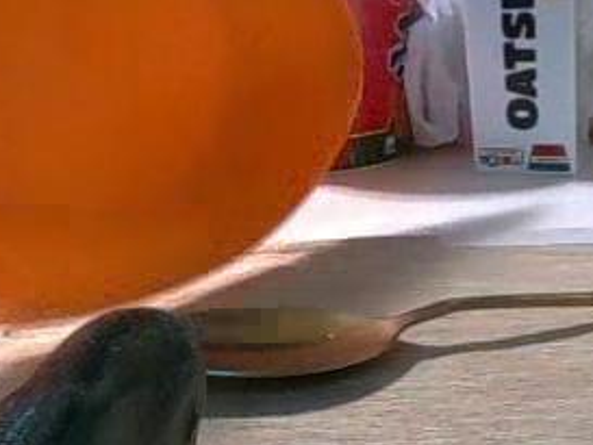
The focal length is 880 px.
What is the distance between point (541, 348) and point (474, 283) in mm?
47

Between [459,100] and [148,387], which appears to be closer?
[148,387]

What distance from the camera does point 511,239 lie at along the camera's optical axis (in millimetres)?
274

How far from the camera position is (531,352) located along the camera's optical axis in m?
0.19

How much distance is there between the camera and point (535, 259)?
10.01 inches

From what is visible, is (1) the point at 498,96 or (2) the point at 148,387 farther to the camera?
(1) the point at 498,96

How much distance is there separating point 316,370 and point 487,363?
1.47 inches

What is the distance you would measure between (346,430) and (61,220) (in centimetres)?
9.6

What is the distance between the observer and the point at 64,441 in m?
0.07

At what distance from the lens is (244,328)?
217 millimetres

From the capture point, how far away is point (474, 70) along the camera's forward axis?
36.6 cm

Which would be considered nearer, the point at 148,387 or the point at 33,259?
the point at 148,387

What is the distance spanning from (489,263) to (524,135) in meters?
0.13

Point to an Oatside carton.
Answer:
(520, 29)

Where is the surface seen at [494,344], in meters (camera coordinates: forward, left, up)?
(0.197, -0.045, -0.028)

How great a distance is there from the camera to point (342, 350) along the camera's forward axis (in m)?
0.20

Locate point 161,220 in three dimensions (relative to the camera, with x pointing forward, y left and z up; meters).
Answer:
(0.237, 0.034, 0.000)

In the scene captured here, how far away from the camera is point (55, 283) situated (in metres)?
0.21
